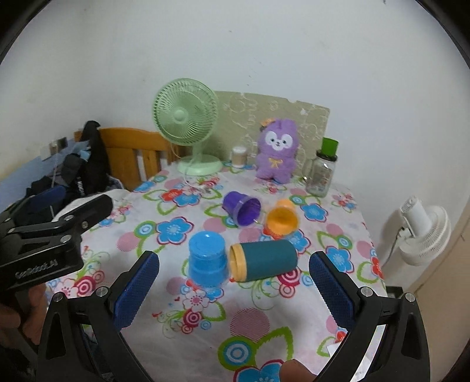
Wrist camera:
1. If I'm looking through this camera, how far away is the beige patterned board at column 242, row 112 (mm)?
618mm
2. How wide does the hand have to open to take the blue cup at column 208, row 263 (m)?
0.058m
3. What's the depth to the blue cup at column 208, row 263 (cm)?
24.4cm
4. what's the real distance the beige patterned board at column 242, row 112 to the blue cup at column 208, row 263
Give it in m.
0.567m
